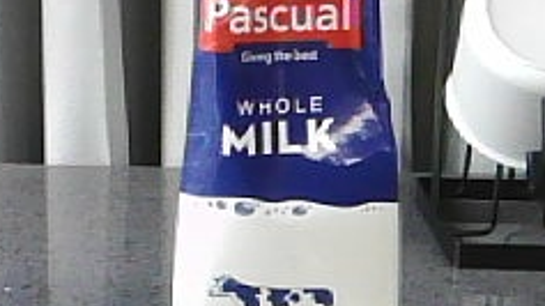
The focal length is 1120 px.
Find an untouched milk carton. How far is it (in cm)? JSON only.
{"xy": [286, 281], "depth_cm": 34.8}
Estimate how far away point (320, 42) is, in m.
0.34
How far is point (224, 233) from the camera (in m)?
0.34
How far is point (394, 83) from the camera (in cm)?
77.7
